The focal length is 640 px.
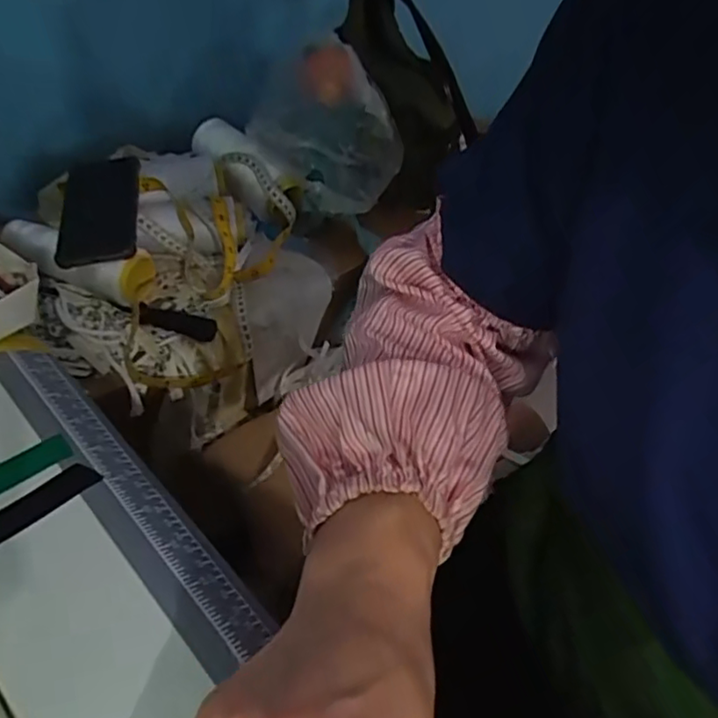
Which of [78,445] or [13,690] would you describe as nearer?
[13,690]

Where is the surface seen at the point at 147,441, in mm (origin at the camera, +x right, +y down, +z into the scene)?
(-221, 87, 666)

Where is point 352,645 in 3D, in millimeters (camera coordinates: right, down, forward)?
(-2, 101, 224)

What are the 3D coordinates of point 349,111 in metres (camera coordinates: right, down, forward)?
(-0.011, -0.289, 0.741)

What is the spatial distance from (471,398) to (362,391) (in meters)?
0.056

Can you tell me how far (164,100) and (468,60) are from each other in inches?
19.16

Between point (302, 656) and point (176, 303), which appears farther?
point (176, 303)

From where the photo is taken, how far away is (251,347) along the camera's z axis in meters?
0.668

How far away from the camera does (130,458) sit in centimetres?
35.9

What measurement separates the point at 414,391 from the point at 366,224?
0.506m

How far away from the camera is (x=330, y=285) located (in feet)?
2.429

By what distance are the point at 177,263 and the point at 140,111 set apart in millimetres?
174

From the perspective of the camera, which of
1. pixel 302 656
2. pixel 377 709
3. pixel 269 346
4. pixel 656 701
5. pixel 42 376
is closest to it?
pixel 377 709

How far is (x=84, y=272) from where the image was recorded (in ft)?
2.138

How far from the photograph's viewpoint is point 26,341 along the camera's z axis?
40.2cm

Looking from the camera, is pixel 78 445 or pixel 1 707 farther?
pixel 78 445

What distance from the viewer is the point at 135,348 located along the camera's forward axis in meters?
0.626

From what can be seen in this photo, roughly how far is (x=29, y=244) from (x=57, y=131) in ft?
0.500

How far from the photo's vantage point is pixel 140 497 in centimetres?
33.2

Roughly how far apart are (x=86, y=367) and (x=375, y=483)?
16.74 inches

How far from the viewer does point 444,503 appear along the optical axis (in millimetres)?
288

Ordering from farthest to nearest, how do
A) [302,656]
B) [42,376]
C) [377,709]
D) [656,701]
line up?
[42,376]
[656,701]
[302,656]
[377,709]

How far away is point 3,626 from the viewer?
0.272 meters
